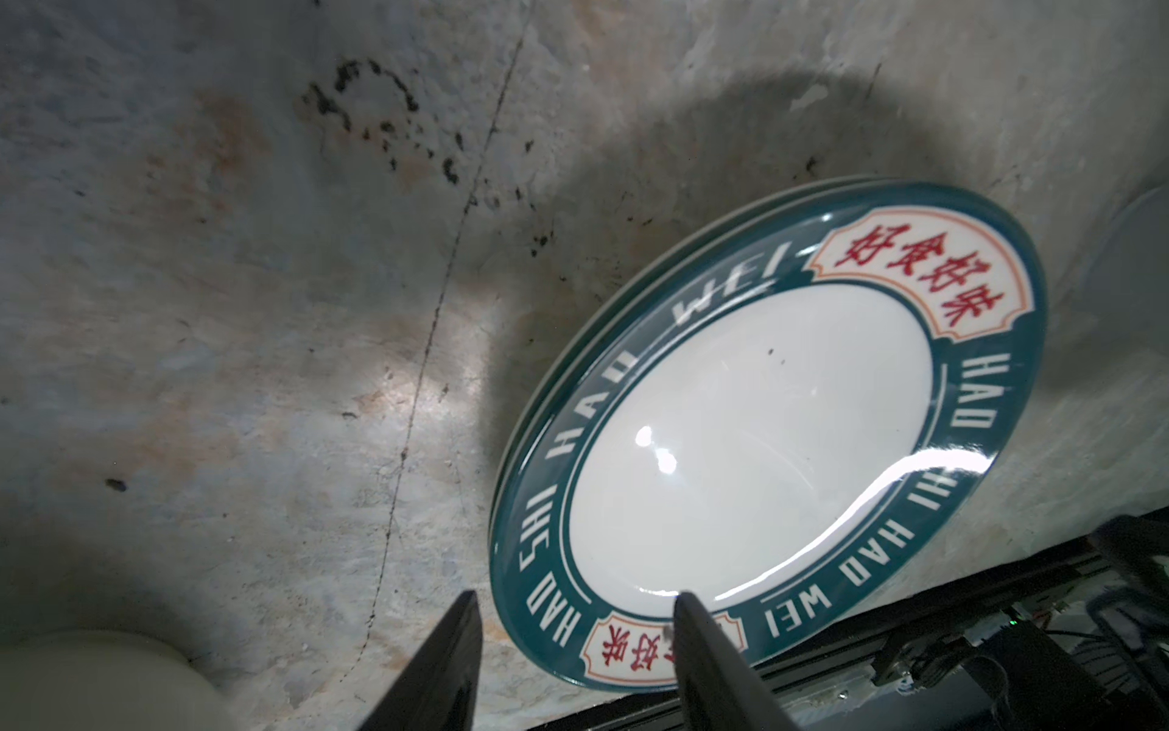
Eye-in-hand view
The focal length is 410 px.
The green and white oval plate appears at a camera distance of 14.5 centimetres.
